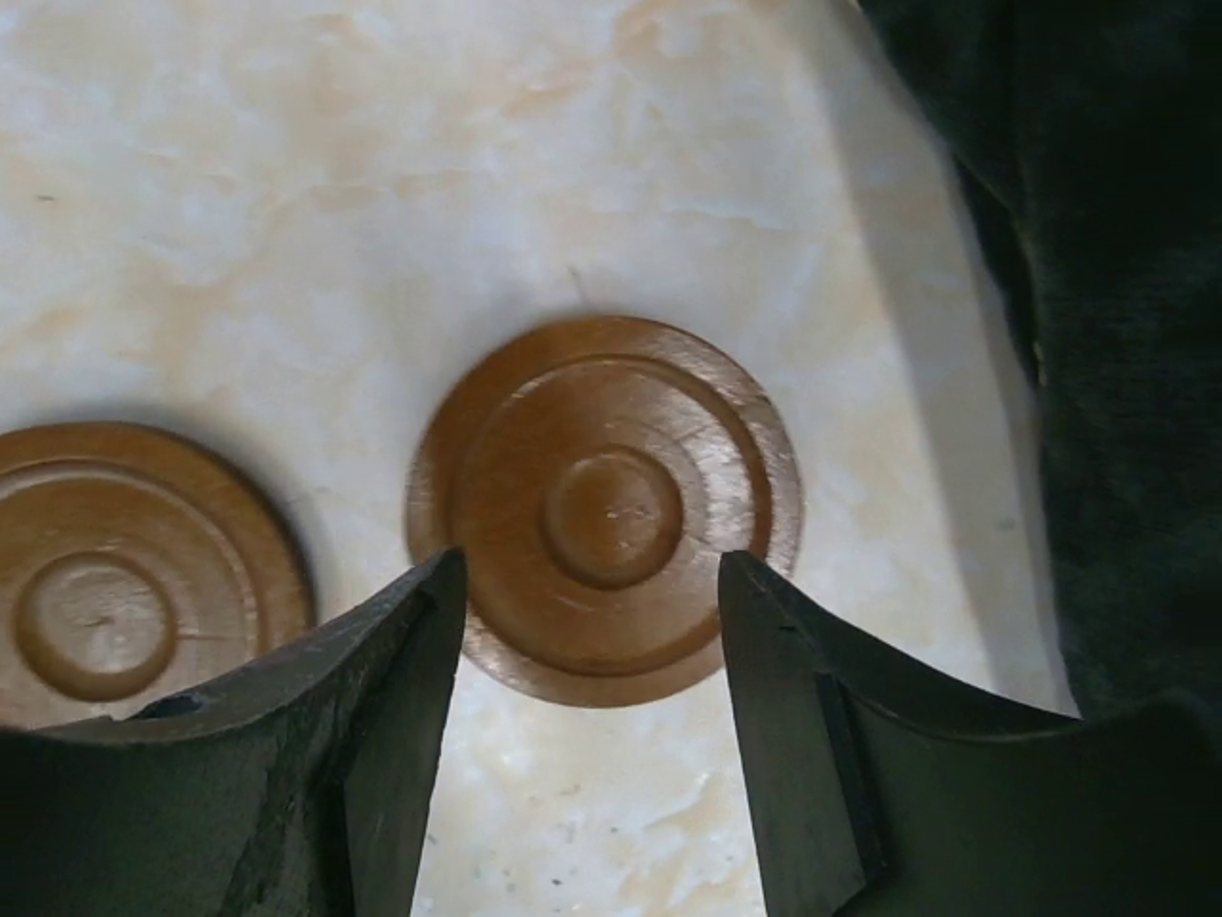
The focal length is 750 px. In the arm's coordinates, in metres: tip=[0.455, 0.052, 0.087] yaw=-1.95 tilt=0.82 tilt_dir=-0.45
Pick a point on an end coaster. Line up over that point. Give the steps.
End coaster: at (610, 514)
Going straight down, the gripper lands at: (578, 525)
Offset right in the image ≈ 0.008 m
Offset up in the image ≈ 0.003 m
Image right, in the arm's axes = (cos(yaw), sin(yaw)) = (cos(-1.95), sin(-1.95)) = (-0.370, -0.929)
Image up, in the arm's axes = (-sin(yaw), cos(yaw)) = (0.929, -0.370)
Move = offset right · image right + offset up · image up = 0.008 · (-0.370, -0.929) + 0.003 · (0.929, -0.370) = (0.000, -0.009) m
New position = tip + move = (0.455, 0.052) + (0.000, -0.009) = (0.455, 0.043) m
Distance to move = √(0.000² + (-0.009)²) = 0.009 m
Lined up already (within 0.02 m)? 0.009 < 0.02, so yes
